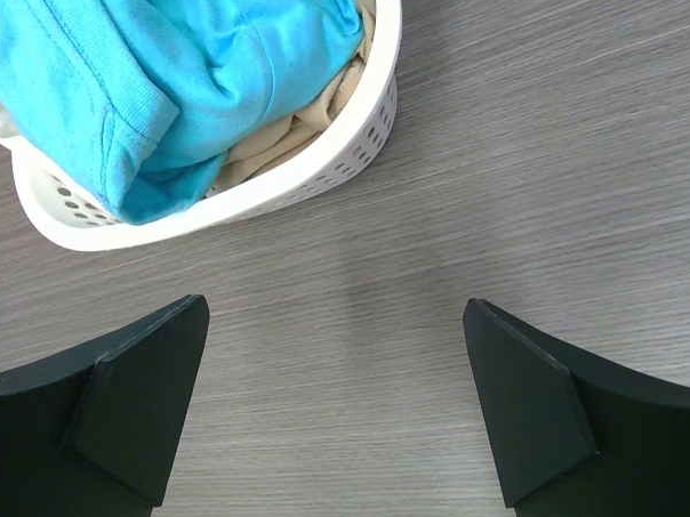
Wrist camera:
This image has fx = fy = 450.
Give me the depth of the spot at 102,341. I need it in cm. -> 10.2 cm.
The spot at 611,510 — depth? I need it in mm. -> 74 mm.
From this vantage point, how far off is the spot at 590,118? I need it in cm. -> 22.6 cm.
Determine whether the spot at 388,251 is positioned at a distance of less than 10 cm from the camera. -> No.
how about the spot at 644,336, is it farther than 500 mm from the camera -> No.
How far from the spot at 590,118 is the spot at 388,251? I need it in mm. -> 124 mm.
